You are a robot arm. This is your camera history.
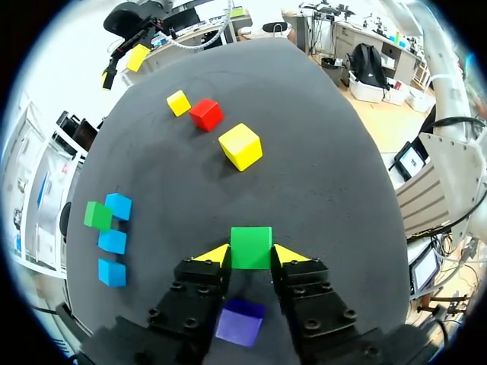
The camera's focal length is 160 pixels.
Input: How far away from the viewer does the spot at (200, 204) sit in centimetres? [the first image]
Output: 15.9 centimeters
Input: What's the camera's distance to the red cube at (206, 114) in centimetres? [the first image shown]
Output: 17.8 centimeters
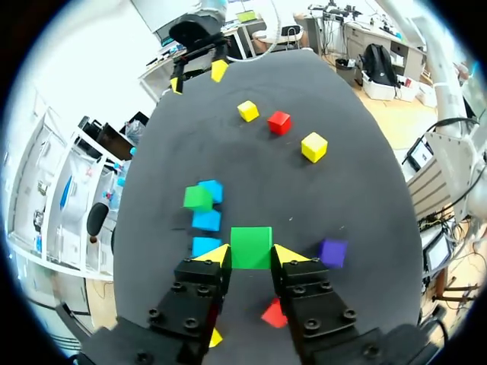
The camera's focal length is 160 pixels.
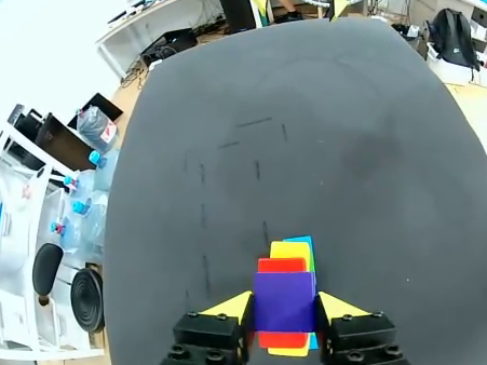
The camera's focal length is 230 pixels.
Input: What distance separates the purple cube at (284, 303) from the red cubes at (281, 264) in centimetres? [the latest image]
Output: 4.2 centimeters
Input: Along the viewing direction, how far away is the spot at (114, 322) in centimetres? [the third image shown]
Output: 28.1 centimeters
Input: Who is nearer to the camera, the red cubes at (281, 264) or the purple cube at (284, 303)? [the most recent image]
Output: the purple cube
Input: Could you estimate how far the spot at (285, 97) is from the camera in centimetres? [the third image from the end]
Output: 20.8 centimeters
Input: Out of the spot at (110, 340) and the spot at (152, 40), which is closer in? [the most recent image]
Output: the spot at (110, 340)
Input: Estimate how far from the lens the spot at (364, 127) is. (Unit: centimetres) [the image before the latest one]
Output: 24.5 centimeters
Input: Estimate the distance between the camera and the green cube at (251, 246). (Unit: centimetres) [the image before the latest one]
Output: 10.8 centimeters
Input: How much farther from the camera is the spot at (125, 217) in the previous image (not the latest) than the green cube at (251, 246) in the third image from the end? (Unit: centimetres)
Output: 22.2 centimeters
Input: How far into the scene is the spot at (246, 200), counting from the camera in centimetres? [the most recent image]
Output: 30.0 centimeters
